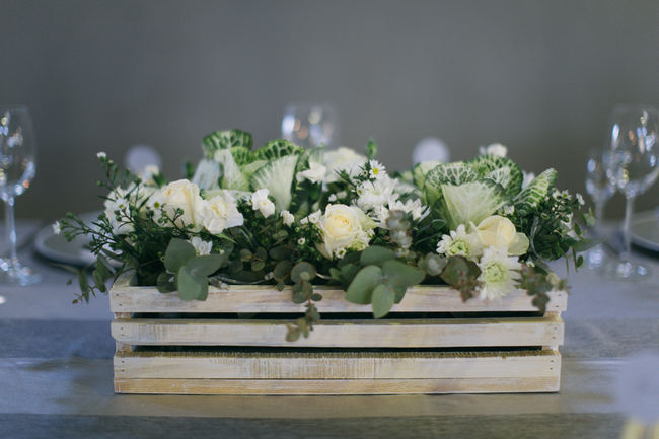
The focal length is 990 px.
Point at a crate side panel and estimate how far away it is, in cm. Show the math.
Pixel: (343, 332)
Edges: (112, 332), (562, 332)
Span in the image = 562 - 112 = 450 px
Actual span ~ 43.0 cm
Distance from the camera = focal length * actual span / span in the image = 990 * 43.0 / 450 = 94.6 cm
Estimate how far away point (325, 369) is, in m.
0.952
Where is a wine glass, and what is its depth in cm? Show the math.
Pixel: (633, 170)
Edges: (627, 278), (635, 105)
Span in the image = sqrt((635 - 627)**2 + (278 - 105)**2) = 173 px
Actual span ~ 22.8 cm
Distance from the camera = focal length * actual span / span in the image = 990 * 22.8 / 173 = 130.5 cm
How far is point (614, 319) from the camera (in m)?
1.151
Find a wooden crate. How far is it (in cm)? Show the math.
Pixel: (334, 345)
Edges: (115, 337), (557, 345)
Span in the image = sqrt((557 - 115)**2 + (345 - 337)**2) = 442 px
Actual span ~ 42.5 cm
Distance from the camera = focal length * actual span / span in the image = 990 * 42.5 / 442 = 95.2 cm
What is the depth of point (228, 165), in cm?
107.9
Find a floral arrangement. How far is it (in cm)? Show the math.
Pixel: (331, 227)
Edges: (59, 223), (578, 227)
Span in the image = sqrt((578 - 59)**2 + (227 - 223)**2) = 519 px
Actual span ~ 51.9 cm
Distance from the camera = focal length * actual span / span in the image = 990 * 51.9 / 519 = 99.0 cm
